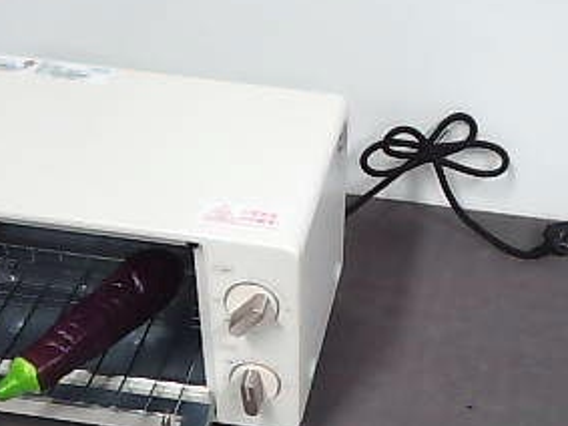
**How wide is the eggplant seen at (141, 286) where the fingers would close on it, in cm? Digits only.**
3.7

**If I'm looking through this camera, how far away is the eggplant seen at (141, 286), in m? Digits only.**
0.661

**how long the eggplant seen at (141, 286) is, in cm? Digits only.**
15.2

